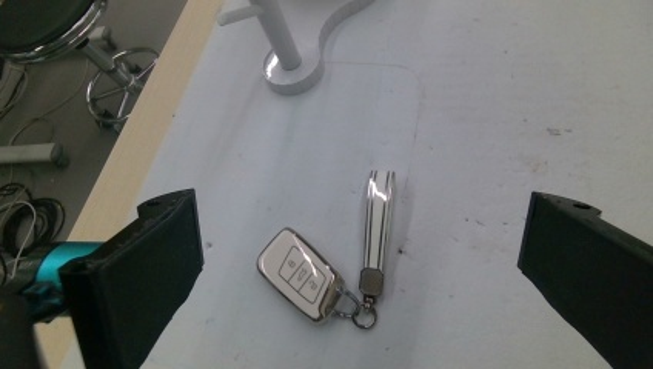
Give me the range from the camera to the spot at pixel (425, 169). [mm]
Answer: It's about 258 millimetres away.
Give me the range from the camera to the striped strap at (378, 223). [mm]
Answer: It's about 235 millimetres away.
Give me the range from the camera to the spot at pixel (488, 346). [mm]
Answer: It's about 201 millimetres away.
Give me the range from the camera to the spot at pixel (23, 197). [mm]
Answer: It's about 1098 millimetres away.
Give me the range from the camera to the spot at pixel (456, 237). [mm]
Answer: It's about 231 millimetres away.
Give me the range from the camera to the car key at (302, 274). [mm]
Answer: It's about 227 millimetres away.
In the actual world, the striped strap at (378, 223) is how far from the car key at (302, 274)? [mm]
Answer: About 63 millimetres, straight-line.
